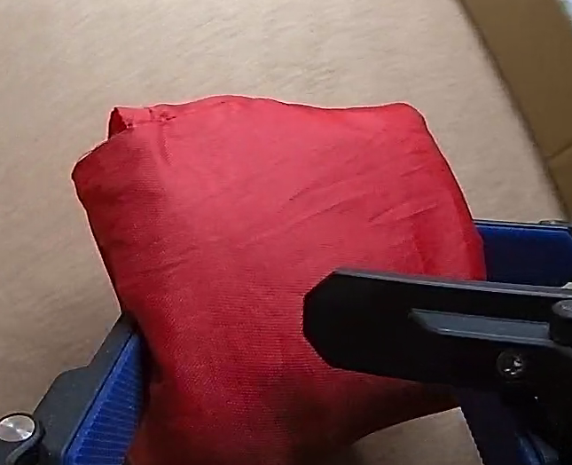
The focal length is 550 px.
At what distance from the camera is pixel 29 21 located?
7.29 inches

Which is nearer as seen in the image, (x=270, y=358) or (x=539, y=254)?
(x=270, y=358)

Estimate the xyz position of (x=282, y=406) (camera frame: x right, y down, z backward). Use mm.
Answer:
(-1, 35, -106)

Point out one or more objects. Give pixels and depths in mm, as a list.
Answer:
- red cloth pouch (277, 305): 111 mm
- open cardboard box (533, 11): 258 mm

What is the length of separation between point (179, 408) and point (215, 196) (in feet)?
0.15

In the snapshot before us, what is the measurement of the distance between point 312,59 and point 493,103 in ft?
0.37

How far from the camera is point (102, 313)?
0.549 feet

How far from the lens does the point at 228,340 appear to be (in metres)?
0.11

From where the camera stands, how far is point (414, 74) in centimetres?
26.2

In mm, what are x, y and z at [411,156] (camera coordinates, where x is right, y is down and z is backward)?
(33, -20, -140)

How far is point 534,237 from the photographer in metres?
0.15

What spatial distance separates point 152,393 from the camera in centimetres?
10.4

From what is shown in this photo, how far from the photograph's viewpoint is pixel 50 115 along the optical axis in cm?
17.9

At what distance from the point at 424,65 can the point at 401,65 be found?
0.02 m

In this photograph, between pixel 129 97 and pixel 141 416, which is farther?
pixel 129 97

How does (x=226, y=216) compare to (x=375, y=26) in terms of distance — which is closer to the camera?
(x=226, y=216)

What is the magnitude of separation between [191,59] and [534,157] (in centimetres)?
19.5

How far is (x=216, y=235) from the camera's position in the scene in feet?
0.37
